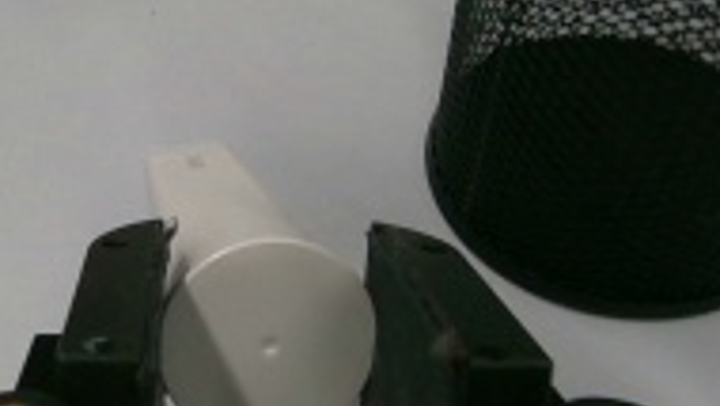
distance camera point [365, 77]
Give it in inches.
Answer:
About 9.1 in.
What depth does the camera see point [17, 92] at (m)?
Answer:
About 0.222 m.
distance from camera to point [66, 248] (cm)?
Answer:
About 19.1 cm.
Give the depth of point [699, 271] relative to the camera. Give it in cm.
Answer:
About 18.0 cm.
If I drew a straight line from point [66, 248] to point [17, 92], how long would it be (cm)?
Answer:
About 5.9 cm.
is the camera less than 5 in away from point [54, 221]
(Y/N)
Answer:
N.
